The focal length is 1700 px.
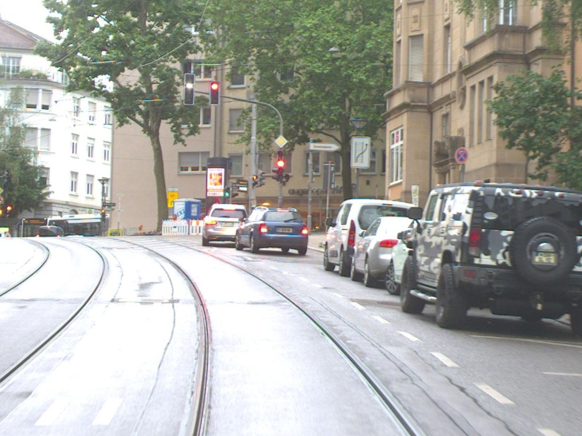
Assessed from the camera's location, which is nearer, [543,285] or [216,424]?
[216,424]

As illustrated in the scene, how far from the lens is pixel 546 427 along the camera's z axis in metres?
12.0

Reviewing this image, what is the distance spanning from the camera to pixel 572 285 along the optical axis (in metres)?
21.4

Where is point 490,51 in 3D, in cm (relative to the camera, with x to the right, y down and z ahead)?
(635, -527, 5410)

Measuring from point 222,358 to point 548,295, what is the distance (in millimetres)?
6421

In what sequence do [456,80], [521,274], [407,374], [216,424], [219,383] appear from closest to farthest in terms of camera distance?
[216,424], [219,383], [407,374], [521,274], [456,80]

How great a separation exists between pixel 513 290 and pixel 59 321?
5696mm

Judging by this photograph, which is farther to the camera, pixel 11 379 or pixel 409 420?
pixel 11 379

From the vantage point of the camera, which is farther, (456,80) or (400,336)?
(456,80)

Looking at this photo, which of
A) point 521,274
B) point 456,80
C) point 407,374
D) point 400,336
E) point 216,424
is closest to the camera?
point 216,424

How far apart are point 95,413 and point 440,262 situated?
1233cm

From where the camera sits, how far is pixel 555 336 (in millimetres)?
21076

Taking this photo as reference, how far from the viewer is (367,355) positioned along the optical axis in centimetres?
1684

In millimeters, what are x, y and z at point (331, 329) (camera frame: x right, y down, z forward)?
(477, 1299, 19903)

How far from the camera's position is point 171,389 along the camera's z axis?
1364cm

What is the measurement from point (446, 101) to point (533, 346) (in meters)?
45.7

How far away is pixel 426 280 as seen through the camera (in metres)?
24.9

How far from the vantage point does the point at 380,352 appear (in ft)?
56.4

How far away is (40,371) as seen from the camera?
15.2 meters

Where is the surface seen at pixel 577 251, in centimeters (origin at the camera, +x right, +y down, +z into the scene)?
(358, 42, 2115)

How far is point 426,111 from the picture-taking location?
64.5m

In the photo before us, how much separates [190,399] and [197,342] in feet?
17.0

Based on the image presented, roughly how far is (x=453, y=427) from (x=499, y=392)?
267 cm
